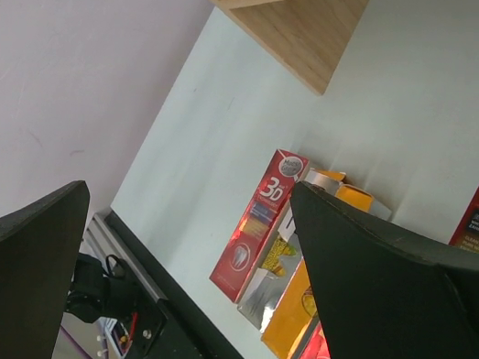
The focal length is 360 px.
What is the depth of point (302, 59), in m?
0.471
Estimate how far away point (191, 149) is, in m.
0.696
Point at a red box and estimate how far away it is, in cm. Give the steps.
Location: (237, 263)
Edges: (223, 292), (295, 155)
Size in the image = √((295 − 223)² + (292 − 155)²) = 155 px
Real size ≈ 19.2 cm
Depth = focal length × real size / size in the image = 360 × 19.2 / 155 = 44.6 cm
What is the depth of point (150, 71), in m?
0.872
